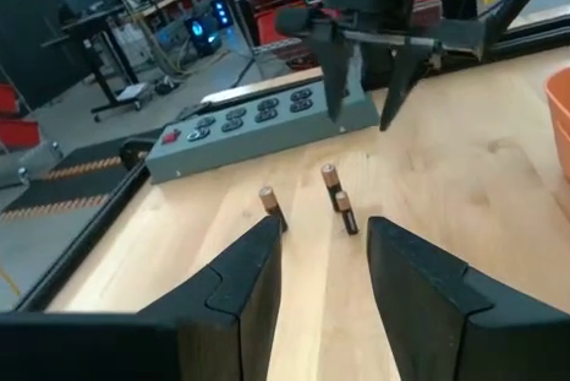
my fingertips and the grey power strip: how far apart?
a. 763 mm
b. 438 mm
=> b
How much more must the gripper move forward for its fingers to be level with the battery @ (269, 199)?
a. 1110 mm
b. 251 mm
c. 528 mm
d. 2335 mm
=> b
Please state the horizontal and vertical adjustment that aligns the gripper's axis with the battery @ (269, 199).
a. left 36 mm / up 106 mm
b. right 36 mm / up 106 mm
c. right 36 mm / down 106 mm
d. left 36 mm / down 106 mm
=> d
